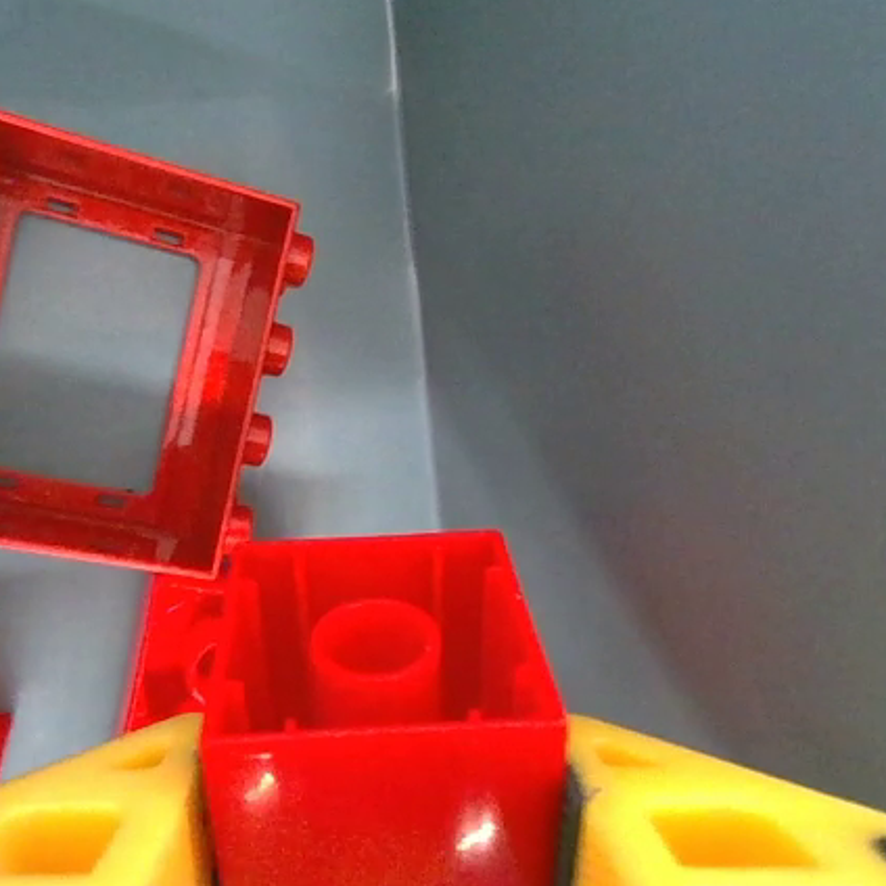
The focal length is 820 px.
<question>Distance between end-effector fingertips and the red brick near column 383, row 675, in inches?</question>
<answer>0.7 inches</answer>
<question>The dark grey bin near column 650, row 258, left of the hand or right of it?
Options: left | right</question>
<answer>right</answer>
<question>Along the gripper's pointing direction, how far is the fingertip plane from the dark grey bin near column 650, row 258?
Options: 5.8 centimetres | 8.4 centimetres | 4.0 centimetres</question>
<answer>4.0 centimetres</answer>
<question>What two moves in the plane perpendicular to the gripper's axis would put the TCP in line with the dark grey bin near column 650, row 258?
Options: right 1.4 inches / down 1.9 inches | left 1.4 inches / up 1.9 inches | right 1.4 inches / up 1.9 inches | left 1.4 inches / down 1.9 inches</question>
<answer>right 1.4 inches / up 1.9 inches</answer>
